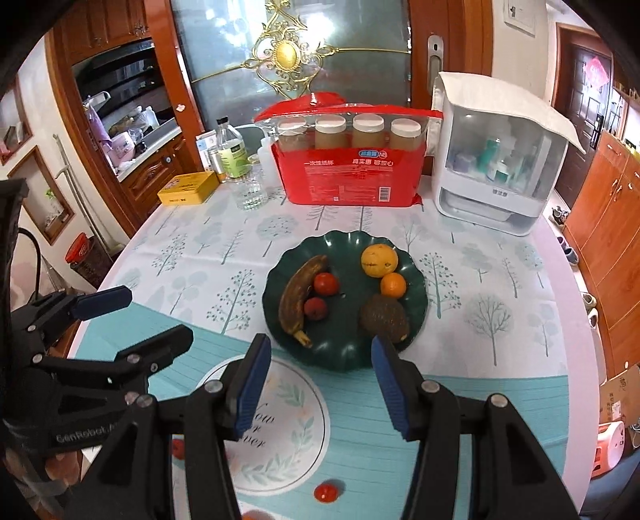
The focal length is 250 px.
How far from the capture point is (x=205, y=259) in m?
0.45

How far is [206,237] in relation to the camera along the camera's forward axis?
1.630 feet

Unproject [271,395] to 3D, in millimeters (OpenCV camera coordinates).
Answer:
(-65, 158, 289)

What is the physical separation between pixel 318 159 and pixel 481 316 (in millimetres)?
382

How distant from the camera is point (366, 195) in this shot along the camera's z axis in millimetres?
469

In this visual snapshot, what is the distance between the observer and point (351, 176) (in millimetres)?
430

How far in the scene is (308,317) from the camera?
1.094ft

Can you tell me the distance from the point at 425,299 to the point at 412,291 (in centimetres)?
2.5

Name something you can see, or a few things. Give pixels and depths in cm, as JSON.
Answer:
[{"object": "dark green plate", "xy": [416, 276], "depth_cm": 34.8}]

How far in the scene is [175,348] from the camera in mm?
119

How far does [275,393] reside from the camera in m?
0.29

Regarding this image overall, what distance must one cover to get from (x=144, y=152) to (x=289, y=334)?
1581 mm

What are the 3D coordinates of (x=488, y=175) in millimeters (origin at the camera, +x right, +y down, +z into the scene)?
(310, -185, 348)

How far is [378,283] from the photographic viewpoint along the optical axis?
36.6 centimetres

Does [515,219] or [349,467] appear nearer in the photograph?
[349,467]

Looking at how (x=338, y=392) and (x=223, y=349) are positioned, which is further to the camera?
(x=223, y=349)

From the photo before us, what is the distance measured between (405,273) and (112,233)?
169.3cm

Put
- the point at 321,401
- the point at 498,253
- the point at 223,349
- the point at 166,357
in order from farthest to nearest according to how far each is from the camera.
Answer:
the point at 498,253 > the point at 223,349 > the point at 321,401 > the point at 166,357
